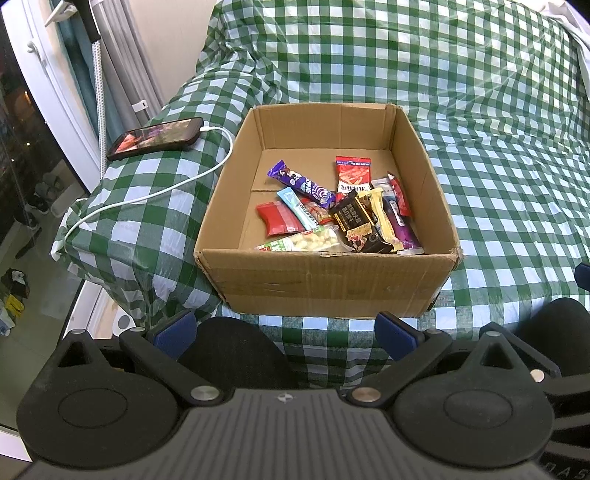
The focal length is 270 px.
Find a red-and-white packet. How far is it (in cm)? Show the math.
Pixel: (352, 174)
Edge pixels: (338, 179), (370, 178)
Span in the image = √((370 - 338)² + (179 - 178)²) = 32 px
Real span ≈ 5.5 cm
Distance from the camera = focal length × real span / span in the image = 270 × 5.5 / 32 = 46.4 cm
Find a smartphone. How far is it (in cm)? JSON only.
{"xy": [157, 137], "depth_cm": 36.5}
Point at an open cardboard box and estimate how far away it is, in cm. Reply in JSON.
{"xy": [324, 281], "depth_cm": 28.7}
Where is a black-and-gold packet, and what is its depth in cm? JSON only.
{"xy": [355, 222], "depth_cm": 37.5}
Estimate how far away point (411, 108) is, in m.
0.615
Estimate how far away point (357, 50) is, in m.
0.579
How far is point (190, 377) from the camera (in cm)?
6.5
